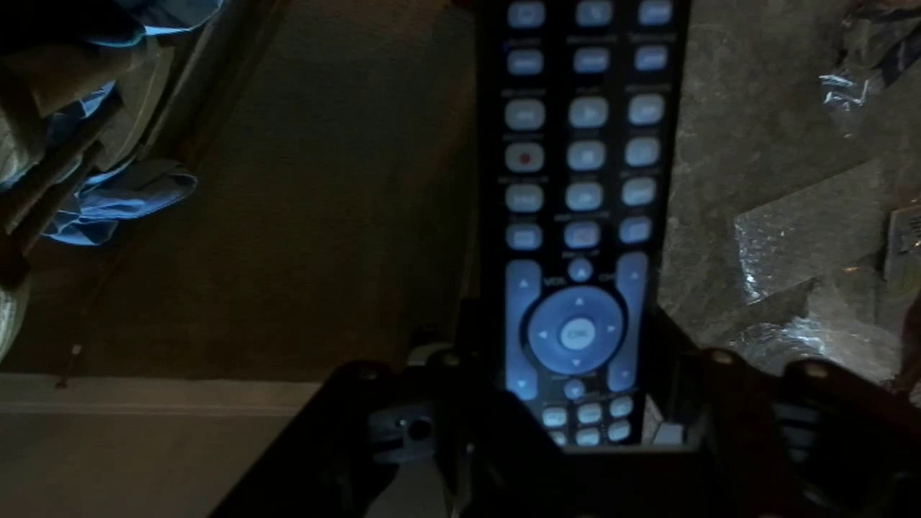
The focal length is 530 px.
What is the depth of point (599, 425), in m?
0.153
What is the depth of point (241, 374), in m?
1.031
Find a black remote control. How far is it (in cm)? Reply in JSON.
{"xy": [580, 60], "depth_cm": 11.7}
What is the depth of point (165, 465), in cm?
84.2
